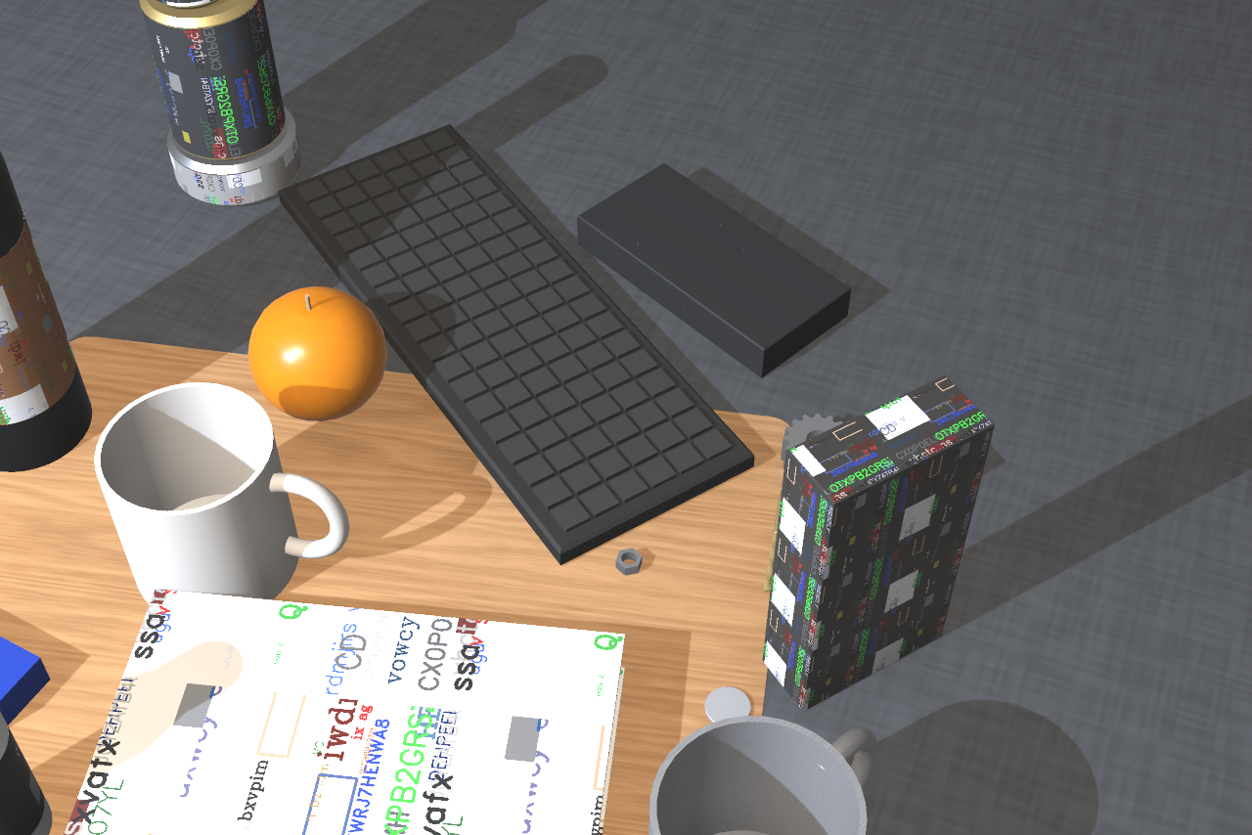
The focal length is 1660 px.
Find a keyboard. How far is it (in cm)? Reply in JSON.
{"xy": [515, 342], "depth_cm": 99.9}
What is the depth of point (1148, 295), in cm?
105.3
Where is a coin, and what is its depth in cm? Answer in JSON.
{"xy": [727, 704], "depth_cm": 84.9}
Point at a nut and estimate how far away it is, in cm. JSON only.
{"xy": [628, 555], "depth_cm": 91.0}
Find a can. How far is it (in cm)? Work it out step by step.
Position in the image: (217, 76)
Edge pixels: (161, 85), (274, 63)
Apparent span = √((274 - 161)² + (85 - 63)²) = 115 px
Actual span ≈ 7.2 cm
Distance from the camera = focal length × actual span / apparent span = 1660 × 7.2 / 115 = 103.9 cm
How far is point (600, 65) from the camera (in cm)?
121.3
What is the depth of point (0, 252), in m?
0.851
